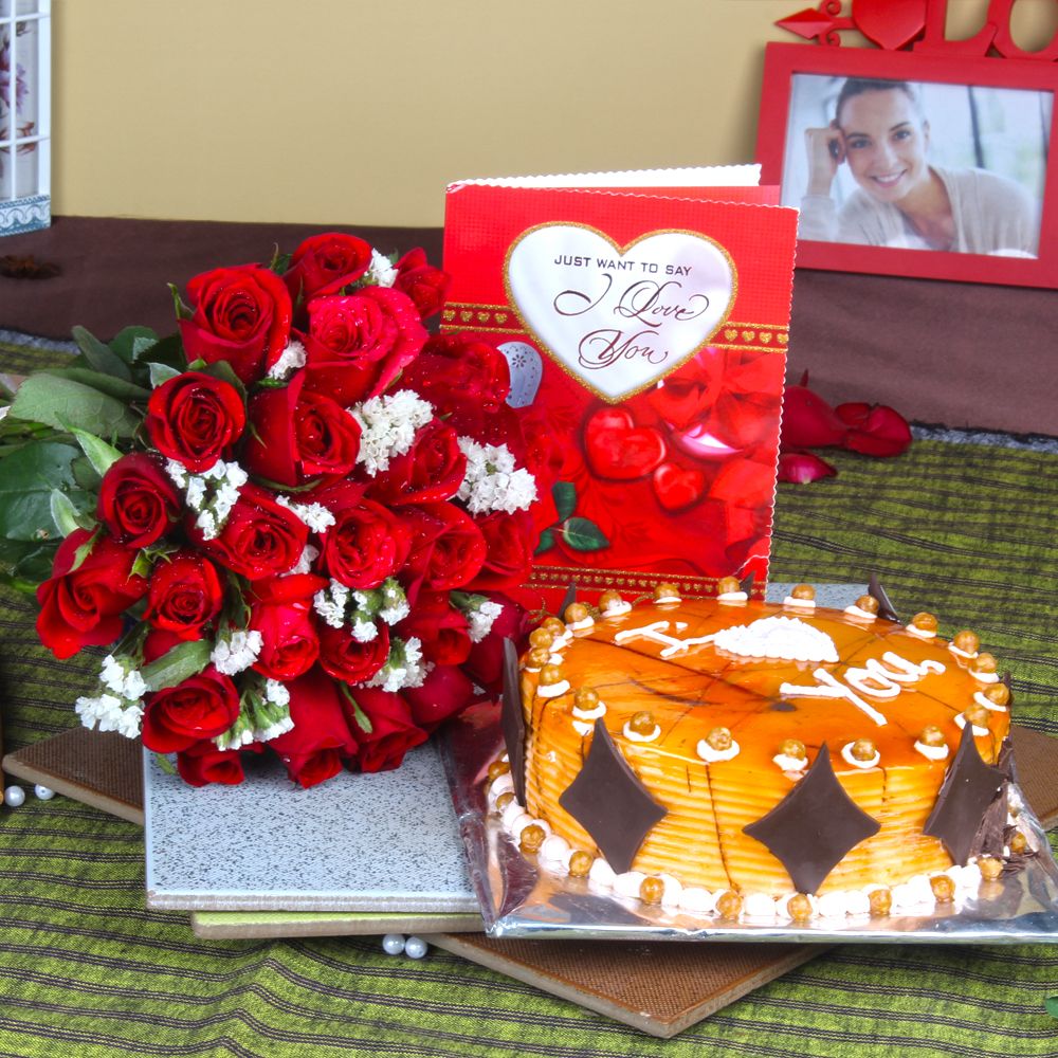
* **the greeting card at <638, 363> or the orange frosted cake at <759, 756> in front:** The orange frosted cake.
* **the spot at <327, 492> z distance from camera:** 83.3 cm.
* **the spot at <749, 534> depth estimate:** 99.8 cm.
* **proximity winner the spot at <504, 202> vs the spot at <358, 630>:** The spot at <358, 630>.
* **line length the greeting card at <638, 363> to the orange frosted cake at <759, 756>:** 24.1 cm.
